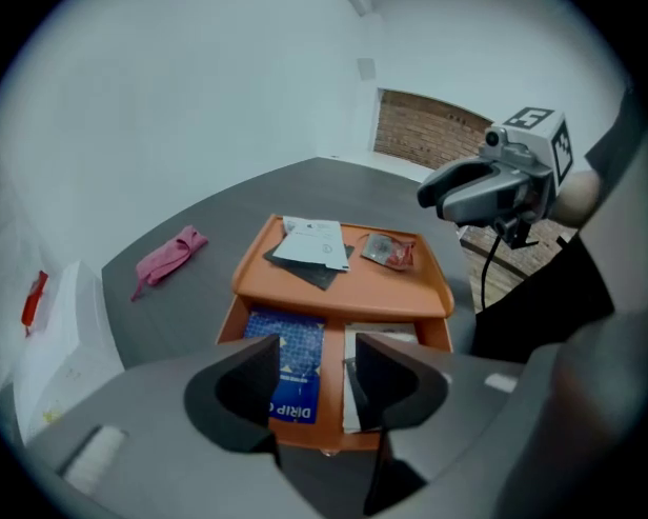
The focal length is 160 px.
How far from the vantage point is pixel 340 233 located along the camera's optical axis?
22.2 cm

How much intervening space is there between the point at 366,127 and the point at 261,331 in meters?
1.698

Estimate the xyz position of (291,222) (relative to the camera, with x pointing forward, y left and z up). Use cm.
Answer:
(22.0, 4.5, 5.2)

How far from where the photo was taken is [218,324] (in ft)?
0.606

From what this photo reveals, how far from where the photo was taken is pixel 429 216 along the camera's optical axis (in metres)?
0.468

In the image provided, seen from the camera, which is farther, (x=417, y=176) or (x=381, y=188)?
(x=417, y=176)

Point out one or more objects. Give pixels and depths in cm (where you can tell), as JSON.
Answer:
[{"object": "white sheet", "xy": [312, 241], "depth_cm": 19.1}, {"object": "pale packet", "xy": [389, 334]}, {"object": "blue packet", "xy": [290, 351], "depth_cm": 16.3}, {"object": "small red-and-clear packet", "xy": [389, 250]}]

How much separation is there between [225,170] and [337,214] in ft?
1.407

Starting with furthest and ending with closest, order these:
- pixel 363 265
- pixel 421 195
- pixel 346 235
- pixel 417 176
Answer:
pixel 417 176
pixel 346 235
pixel 363 265
pixel 421 195

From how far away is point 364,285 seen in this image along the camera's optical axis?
0.170 m

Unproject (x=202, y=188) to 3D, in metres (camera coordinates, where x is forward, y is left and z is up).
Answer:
(0.417, 0.394, 0.232)

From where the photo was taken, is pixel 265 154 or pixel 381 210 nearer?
pixel 381 210

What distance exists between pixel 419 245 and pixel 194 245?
409 mm

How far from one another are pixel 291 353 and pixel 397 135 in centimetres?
182.3

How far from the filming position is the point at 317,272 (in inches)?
6.91

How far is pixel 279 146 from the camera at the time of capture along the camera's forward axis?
24.40 inches

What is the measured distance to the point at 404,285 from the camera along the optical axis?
6.79 inches

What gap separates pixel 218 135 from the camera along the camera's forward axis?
1.222ft
